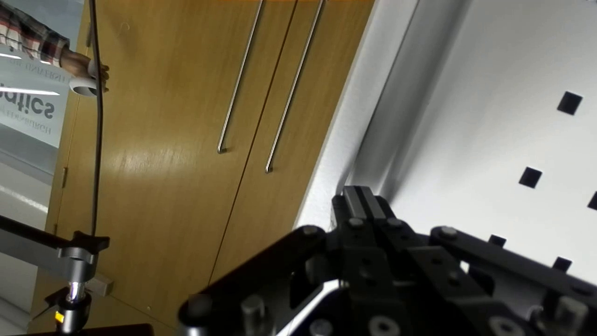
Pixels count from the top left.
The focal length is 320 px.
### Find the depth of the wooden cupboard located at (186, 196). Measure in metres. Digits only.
1.34

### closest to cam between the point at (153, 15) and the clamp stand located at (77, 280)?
clamp stand located at (77, 280)

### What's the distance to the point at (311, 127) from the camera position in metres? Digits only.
1.17

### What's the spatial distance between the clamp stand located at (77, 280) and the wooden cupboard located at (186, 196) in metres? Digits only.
1.07

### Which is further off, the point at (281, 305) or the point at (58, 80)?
point at (58, 80)

